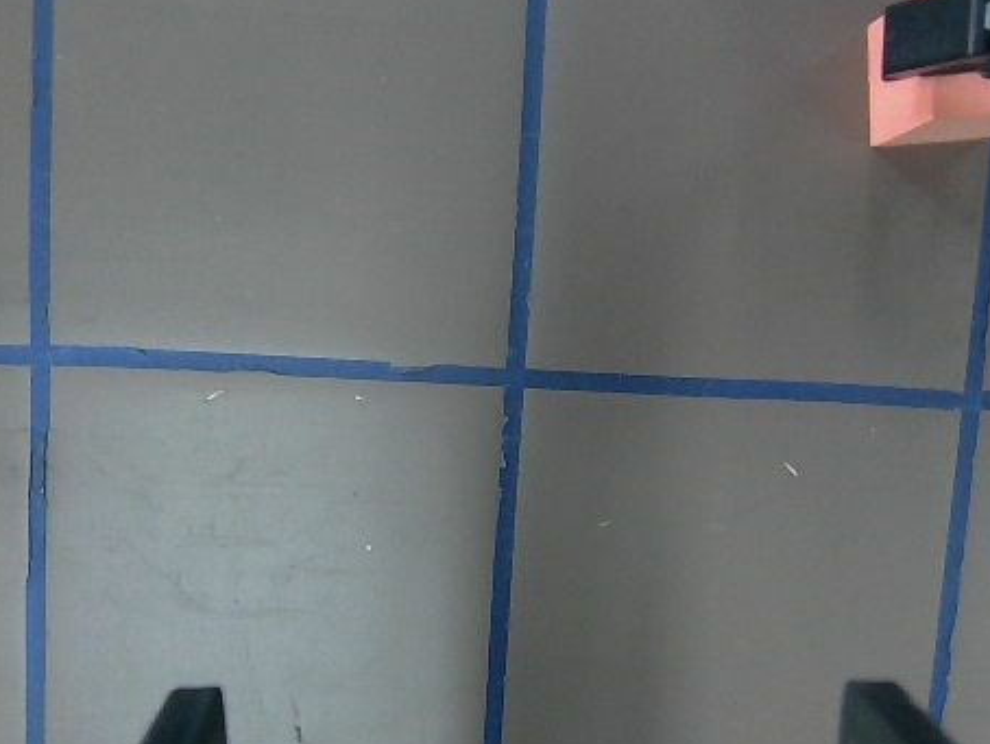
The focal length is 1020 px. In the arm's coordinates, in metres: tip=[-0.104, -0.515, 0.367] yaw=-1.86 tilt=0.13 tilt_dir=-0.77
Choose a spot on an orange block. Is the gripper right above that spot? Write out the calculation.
Orange block: pixel (916, 110)
Going straight down, the gripper lands at: (454, 467)
Error right in the picture ≈ 0.215 m
Error up in the picture ≈ 0.166 m
Picture right, in the arm's axes = (cos(yaw), sin(yaw)) = (cos(-1.86), sin(-1.86)) = (-0.285, -0.958)
Picture up, in the arm's axes = (-sin(yaw), cos(yaw)) = (0.958, -0.285)
Move = error right * picture right + error up * picture up = 0.215 * (-0.285, -0.958) + 0.166 * (0.958, -0.285) = (0.098, -0.253) m
Target = tip + move = (-0.104, -0.515) + (0.098, -0.253) = (-0.006, -0.768) m
Distance to move = sqrt(0.098^2 + (-0.253)^2) = 0.271 m
Lined up (within 0.02 m)? 0.271 >= 0.02, so no
